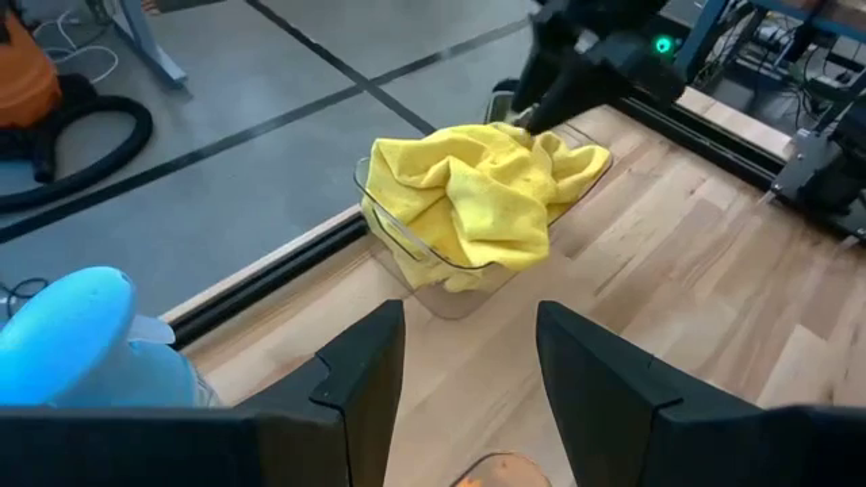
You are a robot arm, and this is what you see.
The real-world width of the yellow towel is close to 22.9 cm.
